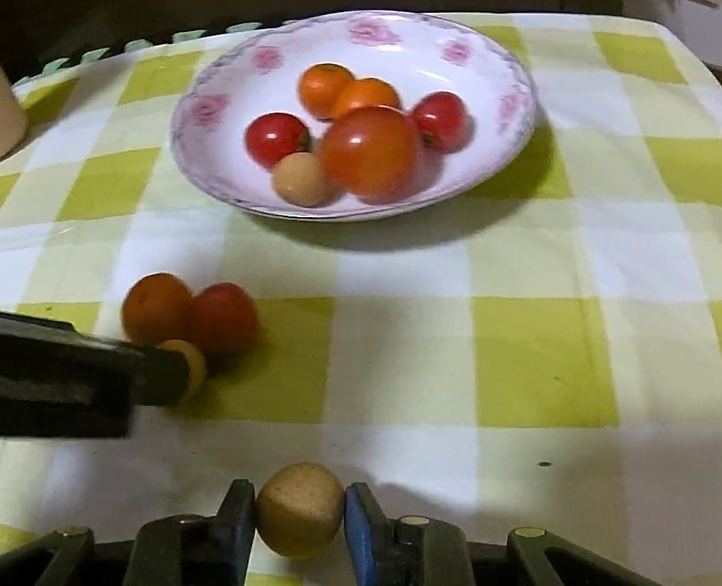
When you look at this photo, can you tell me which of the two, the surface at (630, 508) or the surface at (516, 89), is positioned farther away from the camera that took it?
The surface at (516, 89)
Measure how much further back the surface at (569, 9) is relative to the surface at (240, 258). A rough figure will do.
9 cm
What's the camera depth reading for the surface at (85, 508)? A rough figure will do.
17 cm
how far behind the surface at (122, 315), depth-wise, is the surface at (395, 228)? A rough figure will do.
3 cm
